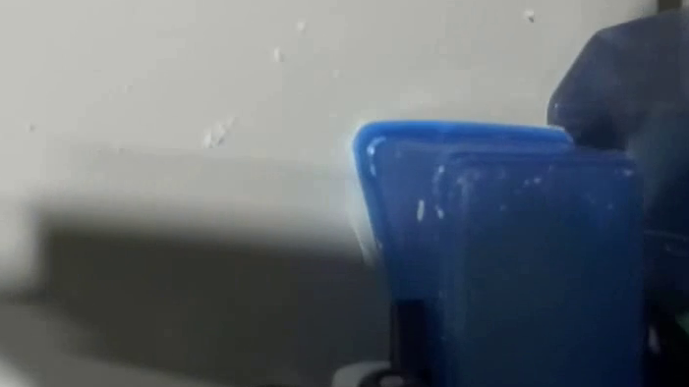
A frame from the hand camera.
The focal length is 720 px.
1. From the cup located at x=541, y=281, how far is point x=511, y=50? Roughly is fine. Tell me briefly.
Close to 9 centimeters.
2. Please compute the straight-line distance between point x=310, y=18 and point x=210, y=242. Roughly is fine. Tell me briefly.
Just about 6 centimeters.
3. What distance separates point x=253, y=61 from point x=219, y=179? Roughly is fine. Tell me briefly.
Somewhere around 3 centimeters.
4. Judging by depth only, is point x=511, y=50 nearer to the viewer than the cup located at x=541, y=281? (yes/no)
No.
